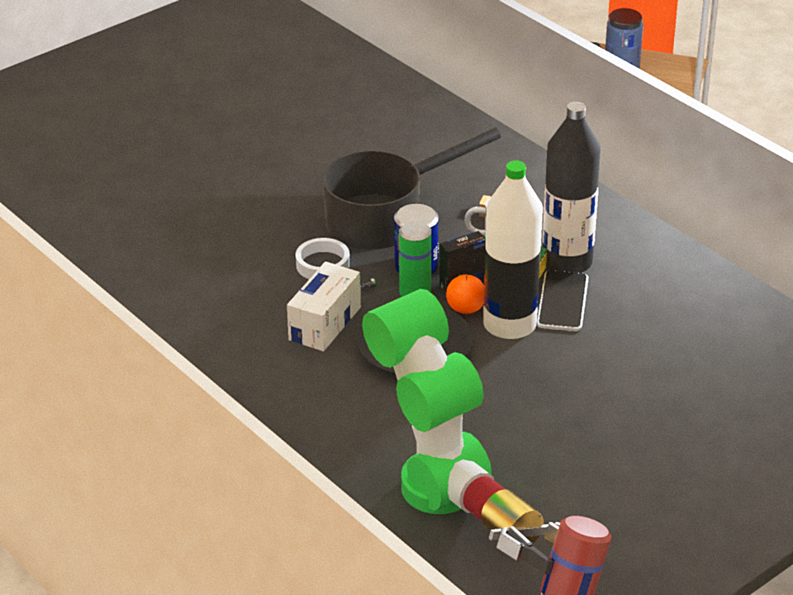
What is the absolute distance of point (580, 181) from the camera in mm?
3154

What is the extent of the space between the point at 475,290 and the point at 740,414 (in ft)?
1.575

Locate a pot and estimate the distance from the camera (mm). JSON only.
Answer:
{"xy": [379, 191], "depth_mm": 3453}

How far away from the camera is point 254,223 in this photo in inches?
133.72

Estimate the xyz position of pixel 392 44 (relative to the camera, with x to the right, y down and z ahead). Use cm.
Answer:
(-0.8, -53.1, 401.5)

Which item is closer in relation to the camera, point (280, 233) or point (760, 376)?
point (760, 376)

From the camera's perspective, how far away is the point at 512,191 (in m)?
2.986

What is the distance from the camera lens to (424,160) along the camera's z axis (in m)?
3.374

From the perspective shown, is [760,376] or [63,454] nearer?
[760,376]

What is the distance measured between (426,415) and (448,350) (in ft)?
1.369

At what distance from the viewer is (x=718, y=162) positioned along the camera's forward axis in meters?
3.377

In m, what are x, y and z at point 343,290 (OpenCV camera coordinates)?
(-0.087, -0.011, 3.120)

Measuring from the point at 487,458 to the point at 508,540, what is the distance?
21.0 centimetres

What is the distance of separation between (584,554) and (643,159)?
1164mm

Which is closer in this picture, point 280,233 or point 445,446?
point 445,446

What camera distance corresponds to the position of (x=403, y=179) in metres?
3.413

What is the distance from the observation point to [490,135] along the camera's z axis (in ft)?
11.150

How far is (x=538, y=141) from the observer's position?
375.9cm
